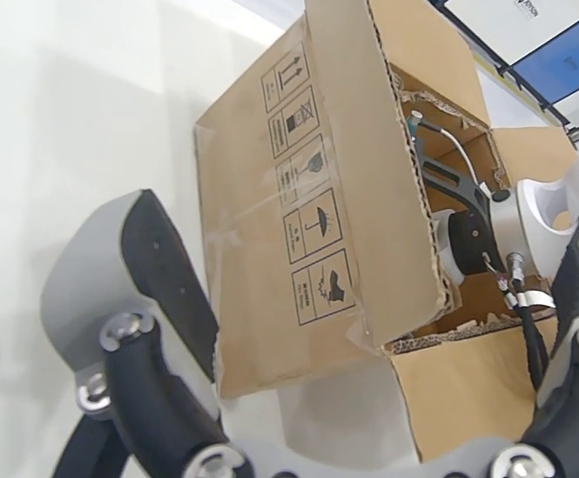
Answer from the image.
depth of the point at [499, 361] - 269 mm.
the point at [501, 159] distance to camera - 451 mm.
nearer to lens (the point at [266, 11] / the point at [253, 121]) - The point at [253, 121].
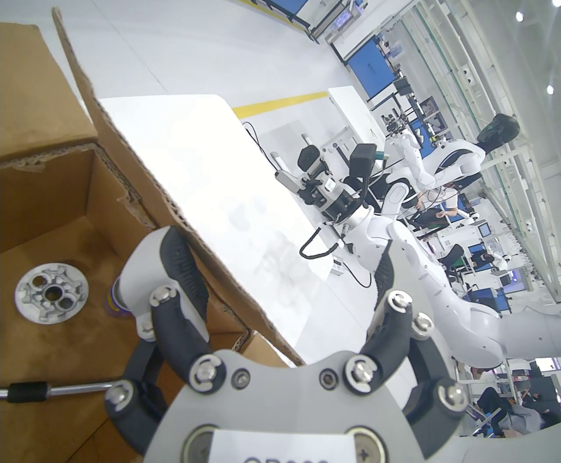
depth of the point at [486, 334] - 394 mm.
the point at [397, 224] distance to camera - 391 mm.
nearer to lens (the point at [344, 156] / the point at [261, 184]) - The point at [261, 184].
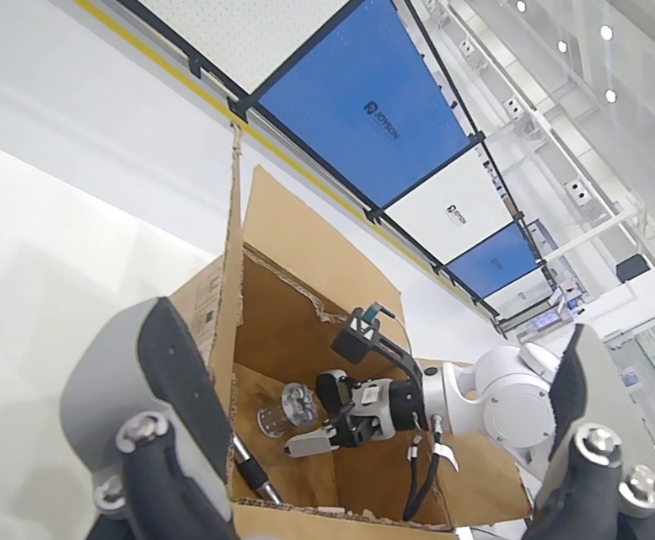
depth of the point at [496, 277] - 4874 mm.
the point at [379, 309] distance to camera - 436 mm.
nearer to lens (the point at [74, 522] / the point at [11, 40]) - The point at [74, 522].
